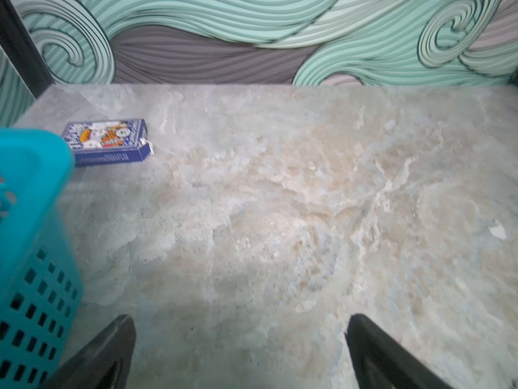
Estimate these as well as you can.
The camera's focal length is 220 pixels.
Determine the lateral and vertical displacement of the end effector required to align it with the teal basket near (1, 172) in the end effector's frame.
left by 13.8 cm, up by 4.3 cm
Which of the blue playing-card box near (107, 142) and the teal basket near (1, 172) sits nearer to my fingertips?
teal basket
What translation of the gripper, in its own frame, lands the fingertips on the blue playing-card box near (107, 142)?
left by 15.1 cm, up by 2.8 cm, forward by 18.3 cm
